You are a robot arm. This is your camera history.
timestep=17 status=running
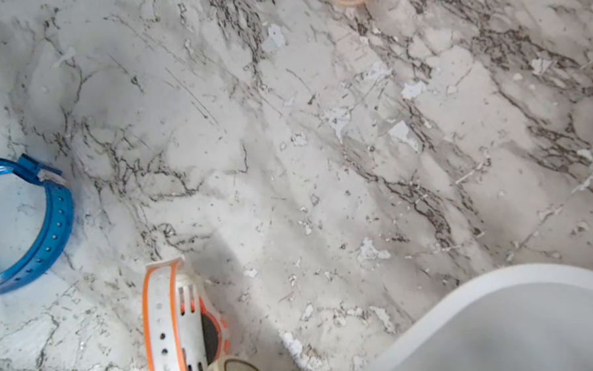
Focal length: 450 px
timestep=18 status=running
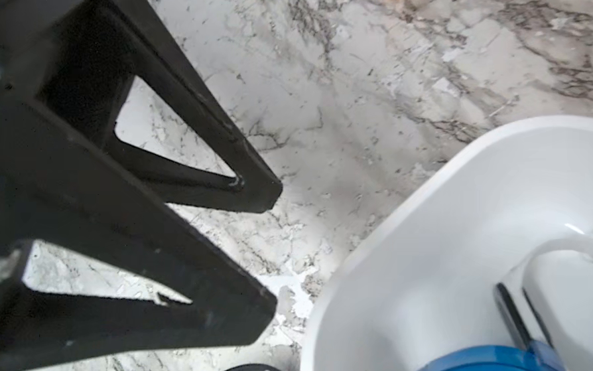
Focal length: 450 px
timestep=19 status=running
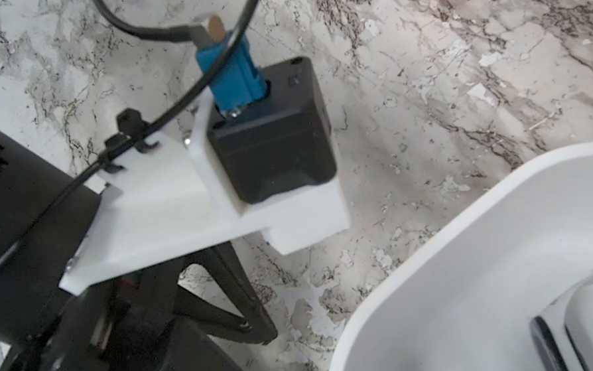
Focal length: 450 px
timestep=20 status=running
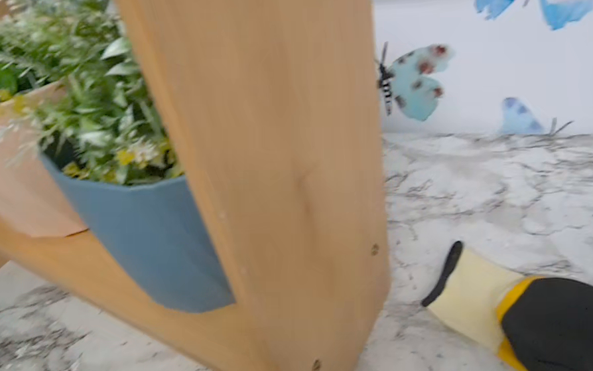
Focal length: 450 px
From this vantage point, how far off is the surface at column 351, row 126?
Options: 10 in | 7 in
10 in

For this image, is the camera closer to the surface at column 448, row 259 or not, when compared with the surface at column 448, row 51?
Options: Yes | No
Yes

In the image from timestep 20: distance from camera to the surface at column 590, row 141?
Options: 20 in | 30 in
20 in

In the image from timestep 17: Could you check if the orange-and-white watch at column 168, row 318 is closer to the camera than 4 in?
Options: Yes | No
No

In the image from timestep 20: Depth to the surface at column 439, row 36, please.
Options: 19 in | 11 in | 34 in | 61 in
19 in

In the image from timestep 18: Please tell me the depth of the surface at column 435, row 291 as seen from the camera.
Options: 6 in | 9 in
9 in

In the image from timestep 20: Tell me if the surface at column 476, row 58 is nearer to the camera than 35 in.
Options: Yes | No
Yes

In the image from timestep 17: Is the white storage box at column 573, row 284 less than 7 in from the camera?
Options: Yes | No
Yes

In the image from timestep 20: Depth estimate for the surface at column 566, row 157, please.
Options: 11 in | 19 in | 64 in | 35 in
19 in

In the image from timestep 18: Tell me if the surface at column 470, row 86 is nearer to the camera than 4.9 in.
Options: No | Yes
No

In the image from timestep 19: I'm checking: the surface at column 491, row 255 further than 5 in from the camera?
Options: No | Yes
Yes

